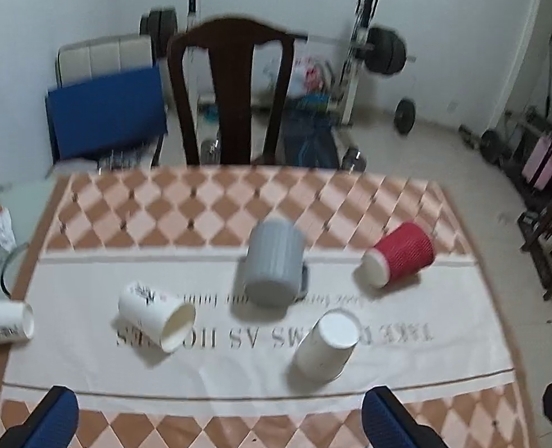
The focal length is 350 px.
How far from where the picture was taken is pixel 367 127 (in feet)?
8.410

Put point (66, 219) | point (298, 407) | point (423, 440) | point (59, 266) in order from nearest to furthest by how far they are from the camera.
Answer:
point (423, 440), point (298, 407), point (59, 266), point (66, 219)

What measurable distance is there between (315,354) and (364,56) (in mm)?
2084

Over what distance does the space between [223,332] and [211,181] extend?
0.345 meters

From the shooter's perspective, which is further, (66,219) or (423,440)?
(66,219)

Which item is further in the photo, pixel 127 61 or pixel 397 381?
pixel 127 61

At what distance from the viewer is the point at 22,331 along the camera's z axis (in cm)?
40.2

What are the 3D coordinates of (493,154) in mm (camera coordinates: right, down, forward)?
(1918, -694, 2552)

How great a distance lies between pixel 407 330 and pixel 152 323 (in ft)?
1.326

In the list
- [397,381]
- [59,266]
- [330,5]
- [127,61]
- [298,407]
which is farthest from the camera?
[330,5]

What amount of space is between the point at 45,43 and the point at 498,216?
276.7cm

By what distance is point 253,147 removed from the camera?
6.279 feet

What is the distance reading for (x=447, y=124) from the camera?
2.786m

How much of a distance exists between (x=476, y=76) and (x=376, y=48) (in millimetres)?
1245

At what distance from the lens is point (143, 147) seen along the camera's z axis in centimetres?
130.2

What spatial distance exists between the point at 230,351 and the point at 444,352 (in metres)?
0.362

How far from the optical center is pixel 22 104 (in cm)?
92.0

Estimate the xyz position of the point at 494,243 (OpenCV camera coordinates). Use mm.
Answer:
(1414, 52, 1893)

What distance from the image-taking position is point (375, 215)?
2.321ft

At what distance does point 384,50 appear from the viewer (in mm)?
1838

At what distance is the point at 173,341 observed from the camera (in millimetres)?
462

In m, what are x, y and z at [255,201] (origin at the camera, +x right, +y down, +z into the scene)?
(-0.040, -0.045, 0.686)

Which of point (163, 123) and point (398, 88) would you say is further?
point (398, 88)
